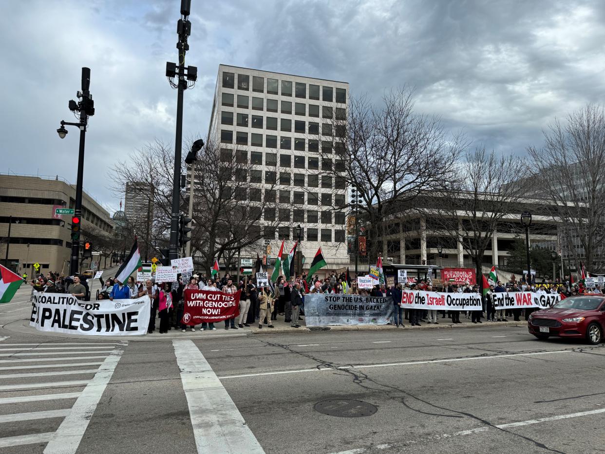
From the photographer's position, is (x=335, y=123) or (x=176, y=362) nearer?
(x=176, y=362)

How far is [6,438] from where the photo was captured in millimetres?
4598

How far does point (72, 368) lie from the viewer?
8.30m

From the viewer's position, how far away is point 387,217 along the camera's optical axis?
94.9 ft

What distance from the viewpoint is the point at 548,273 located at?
6794cm

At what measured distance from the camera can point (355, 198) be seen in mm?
28969

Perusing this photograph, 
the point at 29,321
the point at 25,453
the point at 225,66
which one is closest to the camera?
the point at 25,453

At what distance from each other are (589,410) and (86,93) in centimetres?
1911

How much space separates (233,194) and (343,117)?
9.28m

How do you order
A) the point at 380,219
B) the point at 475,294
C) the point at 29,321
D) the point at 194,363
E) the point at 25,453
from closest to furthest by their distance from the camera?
the point at 25,453 < the point at 194,363 < the point at 29,321 < the point at 475,294 < the point at 380,219

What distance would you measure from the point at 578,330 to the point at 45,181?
81.8 meters

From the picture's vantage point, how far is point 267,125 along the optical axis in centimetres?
6912

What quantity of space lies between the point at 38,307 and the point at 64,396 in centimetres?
966

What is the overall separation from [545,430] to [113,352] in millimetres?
9320

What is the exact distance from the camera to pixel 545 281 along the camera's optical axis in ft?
123

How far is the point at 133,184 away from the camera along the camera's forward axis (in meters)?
27.5

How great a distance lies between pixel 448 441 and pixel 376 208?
2648 centimetres

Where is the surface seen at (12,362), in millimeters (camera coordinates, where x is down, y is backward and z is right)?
(2852, -8961, -6119)

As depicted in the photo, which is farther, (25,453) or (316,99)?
(316,99)

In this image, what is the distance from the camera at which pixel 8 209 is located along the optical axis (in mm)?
71625

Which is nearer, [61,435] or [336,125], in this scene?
[61,435]

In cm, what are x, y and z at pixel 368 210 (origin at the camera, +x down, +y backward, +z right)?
(-112, -2834, 440)

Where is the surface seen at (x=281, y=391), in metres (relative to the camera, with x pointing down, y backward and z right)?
(2.60, -6.71, -0.33)
